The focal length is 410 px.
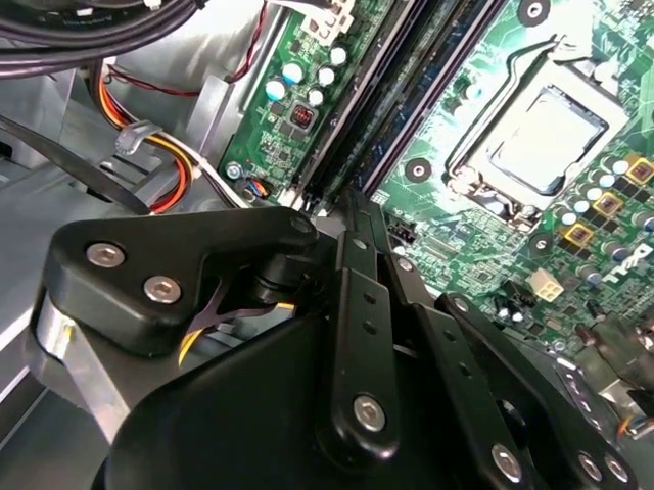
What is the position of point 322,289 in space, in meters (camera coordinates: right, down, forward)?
(-0.001, 0.013, 0.110)

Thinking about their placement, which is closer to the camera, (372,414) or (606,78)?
(372,414)

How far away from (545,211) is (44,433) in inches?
9.32

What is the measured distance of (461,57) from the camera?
159mm

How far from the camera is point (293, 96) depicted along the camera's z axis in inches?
6.66

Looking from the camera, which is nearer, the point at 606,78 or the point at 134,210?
the point at 134,210

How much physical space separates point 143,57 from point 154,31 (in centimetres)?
7.3

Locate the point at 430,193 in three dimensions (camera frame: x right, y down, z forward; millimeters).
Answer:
(50, -23, 192)

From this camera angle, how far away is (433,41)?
0.155m

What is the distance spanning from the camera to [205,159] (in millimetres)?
181

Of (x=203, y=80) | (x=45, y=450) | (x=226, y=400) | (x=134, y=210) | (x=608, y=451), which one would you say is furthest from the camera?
(x=203, y=80)

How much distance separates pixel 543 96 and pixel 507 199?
4.6 centimetres

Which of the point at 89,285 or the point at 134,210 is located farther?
the point at 134,210

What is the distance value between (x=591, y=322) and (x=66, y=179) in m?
0.260

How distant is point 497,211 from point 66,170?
0.579 feet

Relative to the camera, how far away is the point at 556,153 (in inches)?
6.90

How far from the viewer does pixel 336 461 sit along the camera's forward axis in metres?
0.061

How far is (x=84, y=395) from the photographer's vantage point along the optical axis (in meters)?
0.072

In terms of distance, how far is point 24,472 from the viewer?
146 millimetres

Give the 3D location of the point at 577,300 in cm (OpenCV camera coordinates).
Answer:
(13.7, 3.2, 21.9)

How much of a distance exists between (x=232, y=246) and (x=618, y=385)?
0.725 feet

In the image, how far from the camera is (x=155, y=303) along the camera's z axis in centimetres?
7.1

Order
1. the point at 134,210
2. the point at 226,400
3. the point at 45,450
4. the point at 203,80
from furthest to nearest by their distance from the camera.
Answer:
the point at 203,80
the point at 45,450
the point at 134,210
the point at 226,400
